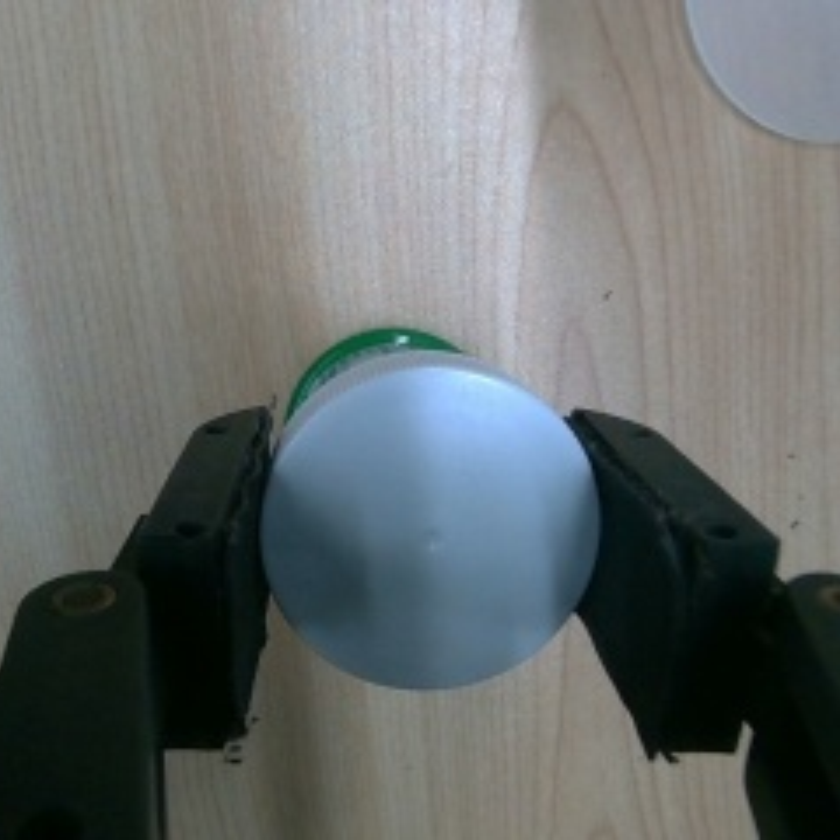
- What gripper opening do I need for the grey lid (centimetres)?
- 3.5 cm, roughly.
